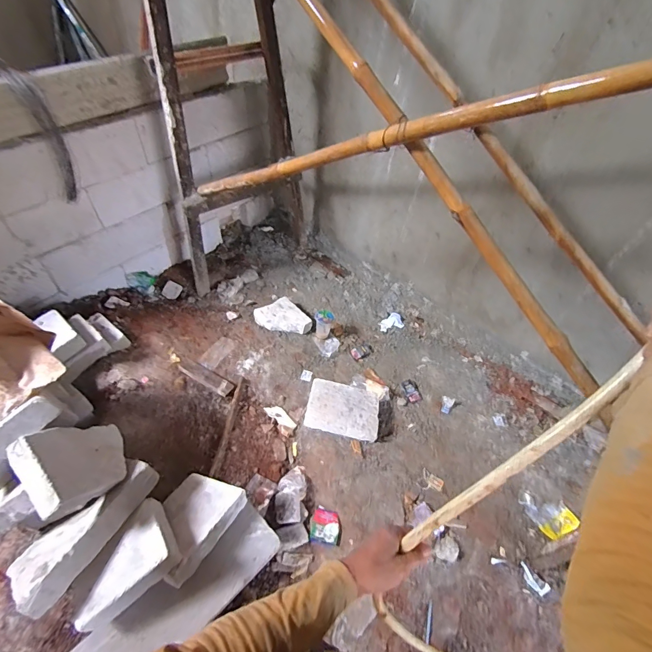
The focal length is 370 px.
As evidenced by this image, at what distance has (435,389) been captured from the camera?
1701 millimetres

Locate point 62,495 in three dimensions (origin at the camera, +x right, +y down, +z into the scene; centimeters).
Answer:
(-61.0, 39.2, 86.1)

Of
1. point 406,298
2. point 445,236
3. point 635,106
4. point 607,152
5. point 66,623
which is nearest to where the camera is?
point 66,623

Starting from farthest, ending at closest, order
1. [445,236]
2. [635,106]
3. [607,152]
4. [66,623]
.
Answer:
[445,236]
[607,152]
[635,106]
[66,623]

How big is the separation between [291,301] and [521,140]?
47.31 inches

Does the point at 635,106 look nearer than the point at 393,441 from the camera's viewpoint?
Yes

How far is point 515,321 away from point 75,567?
185.9 cm

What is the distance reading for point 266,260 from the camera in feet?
7.01

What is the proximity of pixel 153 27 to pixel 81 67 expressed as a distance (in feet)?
1.02

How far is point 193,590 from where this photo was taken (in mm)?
1045

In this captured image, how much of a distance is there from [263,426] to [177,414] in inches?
13.19

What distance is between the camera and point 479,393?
1.68m

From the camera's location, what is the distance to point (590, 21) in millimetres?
1041

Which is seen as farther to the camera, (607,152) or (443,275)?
(443,275)

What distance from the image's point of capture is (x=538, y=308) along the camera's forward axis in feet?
3.10

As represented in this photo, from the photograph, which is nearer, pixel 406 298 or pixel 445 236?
pixel 445 236

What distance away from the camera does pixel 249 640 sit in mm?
377

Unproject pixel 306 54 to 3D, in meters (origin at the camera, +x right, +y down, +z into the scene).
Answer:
(-0.087, -1.234, 1.692)

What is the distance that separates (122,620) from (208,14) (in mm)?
2557

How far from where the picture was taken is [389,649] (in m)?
1.11

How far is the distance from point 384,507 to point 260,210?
1788mm

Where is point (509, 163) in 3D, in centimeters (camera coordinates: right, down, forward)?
(56.2, -49.7, 114.2)

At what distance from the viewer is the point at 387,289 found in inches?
79.75
